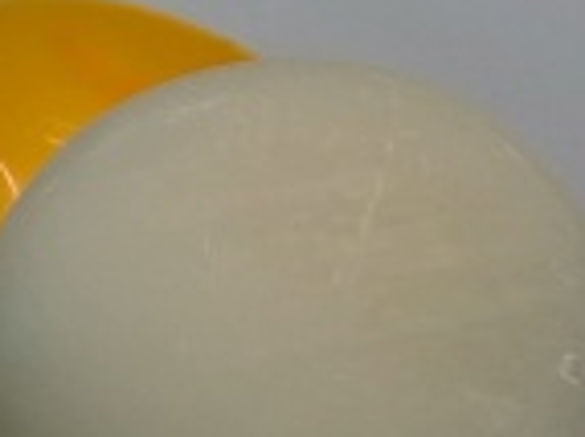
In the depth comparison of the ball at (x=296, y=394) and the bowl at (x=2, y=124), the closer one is the ball.
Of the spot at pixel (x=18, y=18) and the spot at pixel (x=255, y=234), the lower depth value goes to the spot at pixel (x=255, y=234).
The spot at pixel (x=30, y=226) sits 0.08 m from the camera.
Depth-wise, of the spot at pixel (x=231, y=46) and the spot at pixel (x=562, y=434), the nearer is the spot at pixel (x=562, y=434).
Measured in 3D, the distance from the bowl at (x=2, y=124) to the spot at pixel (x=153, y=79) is 0.03 m.
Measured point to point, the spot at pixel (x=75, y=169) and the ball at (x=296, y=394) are 0.03 m apart.
